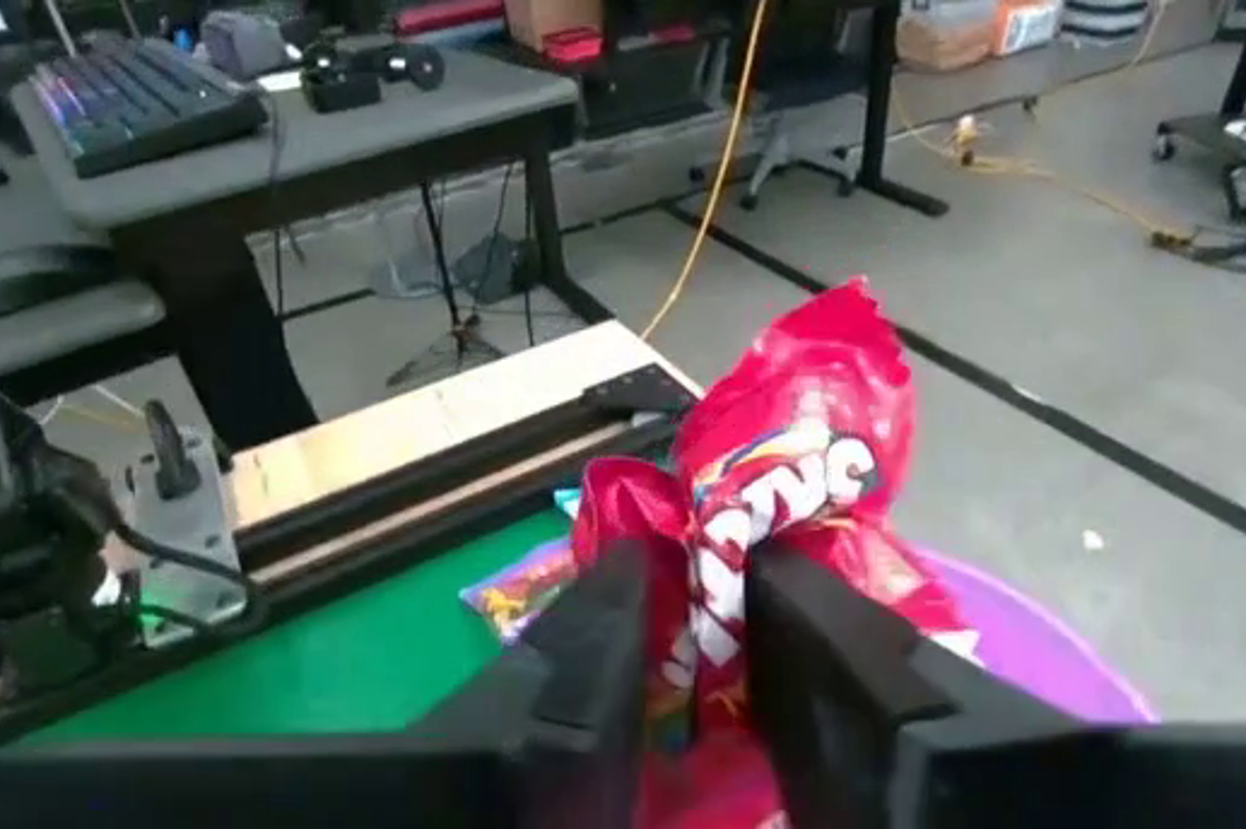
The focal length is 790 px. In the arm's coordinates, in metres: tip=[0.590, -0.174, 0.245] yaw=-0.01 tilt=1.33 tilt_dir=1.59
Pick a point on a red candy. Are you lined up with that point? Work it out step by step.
Red candy: at (794, 492)
Where the gripper would land if lowered vertically: (707, 572)
Gap right in the picture: about 0.012 m
Gap up in the picture: about -0.001 m
Picture right, in the arm's axes = (cos(yaw), sin(yaw)) = (cos(-0.01), sin(-0.01)) = (1.000, -0.010)
Picture up, in the arm's axes = (-sin(yaw), cos(yaw)) = (0.010, 1.000)
Move = gap right * picture right + gap up * picture up = 0.012 * (1.000, -0.010) + (-0.001) * (0.010, 1.000) = (0.012, -0.001) m
Goal = tip + move = (0.590, -0.174) + (0.012, -0.001) = (0.602, -0.175) m
Distance to move = sqrt(0.012^2 + (-0.001)^2) = 0.012 m
Lined up (within 0.02 m)? 0.012 < 0.02, so yes
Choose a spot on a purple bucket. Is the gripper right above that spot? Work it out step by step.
Purple bucket: at (1054, 656)
Where the gripper would land if lowered vertically: (707, 572)
Gap right in the picture: about 0.102 m
Gap up in the picture: about 0.072 m, ignoring height (the point only appears below the landing spot because of the viewpoint)
Picture right, in the arm's axes = (cos(yaw), sin(yaw)) = (cos(-0.01), sin(-0.01)) = (1.000, -0.010)
Picture up, in the arm's axes = (-sin(yaw), cos(yaw)) = (0.010, 1.000)
Move = gap right * picture right + gap up * picture up = 0.102 * (1.000, -0.010) + 0.072 * (0.010, 1.000) = (0.103, 0.071) m
Goal = tip + move = (0.590, -0.174) + (0.103, 0.071) = (0.693, -0.103) m
Distance to move = sqrt(0.103^2 + 0.071^2) = 0.125 m
Lined up (within 0.02 m)? 0.125 >= 0.02, so no
